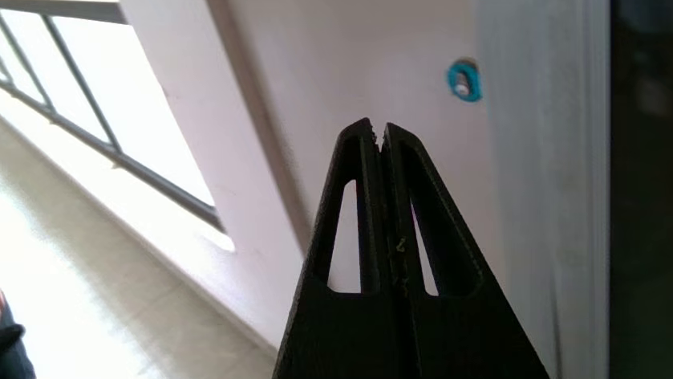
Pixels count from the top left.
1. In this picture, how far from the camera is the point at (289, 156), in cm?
Depth: 97.1 cm.
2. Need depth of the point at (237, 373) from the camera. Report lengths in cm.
Maybe 181.6 cm.
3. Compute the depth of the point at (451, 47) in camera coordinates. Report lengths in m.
It's roughly 0.558 m from the lens.
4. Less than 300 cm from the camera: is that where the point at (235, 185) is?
Yes.
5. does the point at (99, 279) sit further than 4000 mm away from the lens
No.
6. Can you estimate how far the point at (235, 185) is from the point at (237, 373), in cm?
That's roughly 92.0 cm.
